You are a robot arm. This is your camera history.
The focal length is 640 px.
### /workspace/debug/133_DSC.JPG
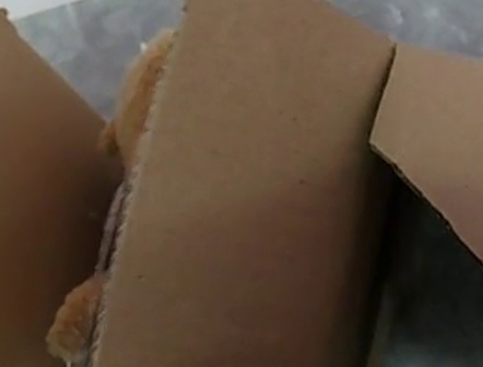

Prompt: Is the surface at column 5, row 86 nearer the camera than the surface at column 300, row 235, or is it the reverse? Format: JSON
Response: {"answer": "surface at column 300, row 235"}

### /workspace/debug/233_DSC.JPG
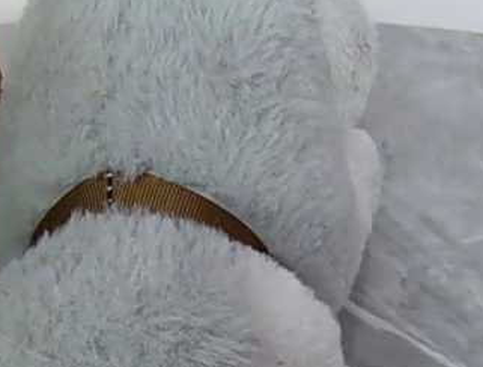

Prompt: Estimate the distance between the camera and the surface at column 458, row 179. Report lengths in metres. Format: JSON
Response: {"answer_m": 0.295}

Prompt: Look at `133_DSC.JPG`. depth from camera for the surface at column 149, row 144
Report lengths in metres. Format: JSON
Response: {"answer_m": 0.141}

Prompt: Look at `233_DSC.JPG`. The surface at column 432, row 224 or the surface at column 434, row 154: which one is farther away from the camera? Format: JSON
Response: {"answer": "surface at column 434, row 154"}

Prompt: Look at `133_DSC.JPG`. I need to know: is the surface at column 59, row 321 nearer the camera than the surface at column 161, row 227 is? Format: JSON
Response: {"answer": false}

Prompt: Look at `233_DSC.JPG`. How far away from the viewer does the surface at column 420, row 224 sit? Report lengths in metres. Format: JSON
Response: {"answer_m": 0.271}

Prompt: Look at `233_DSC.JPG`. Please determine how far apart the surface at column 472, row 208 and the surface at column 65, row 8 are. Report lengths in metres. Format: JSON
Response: {"answer_m": 0.209}

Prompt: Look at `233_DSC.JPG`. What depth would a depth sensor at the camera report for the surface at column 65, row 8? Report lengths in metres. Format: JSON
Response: {"answer_m": 0.140}

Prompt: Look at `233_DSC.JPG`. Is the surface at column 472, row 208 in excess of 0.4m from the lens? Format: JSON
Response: {"answer": false}

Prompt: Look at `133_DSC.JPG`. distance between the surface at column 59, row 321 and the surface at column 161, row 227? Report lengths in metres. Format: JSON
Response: {"answer_m": 0.265}

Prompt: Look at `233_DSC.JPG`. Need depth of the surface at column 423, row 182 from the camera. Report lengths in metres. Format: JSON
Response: {"answer_m": 0.295}

